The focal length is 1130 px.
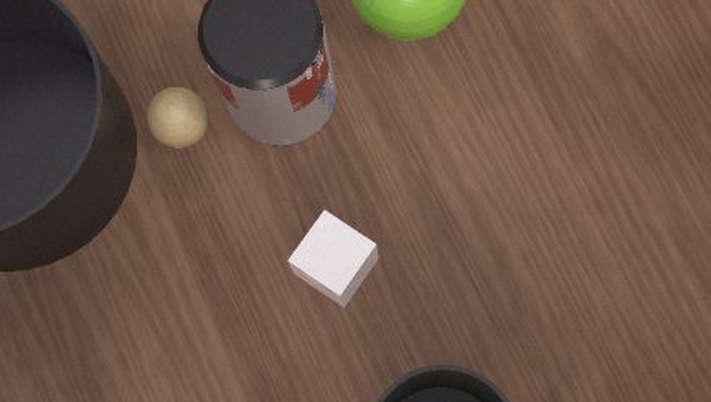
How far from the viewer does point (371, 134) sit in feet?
2.507

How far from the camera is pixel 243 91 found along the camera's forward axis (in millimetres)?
670

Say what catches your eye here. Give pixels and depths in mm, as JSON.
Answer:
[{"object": "can", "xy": [269, 56], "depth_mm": 664}]

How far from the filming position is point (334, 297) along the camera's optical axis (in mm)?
719

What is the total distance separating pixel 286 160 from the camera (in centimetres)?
76.2

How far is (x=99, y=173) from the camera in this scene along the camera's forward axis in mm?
701

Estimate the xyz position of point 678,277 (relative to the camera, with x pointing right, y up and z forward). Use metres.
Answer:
(0.212, -0.050, 0.725)

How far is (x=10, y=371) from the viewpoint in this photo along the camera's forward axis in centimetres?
73.4

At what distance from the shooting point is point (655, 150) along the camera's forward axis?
0.750 metres

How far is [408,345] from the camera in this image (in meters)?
0.723
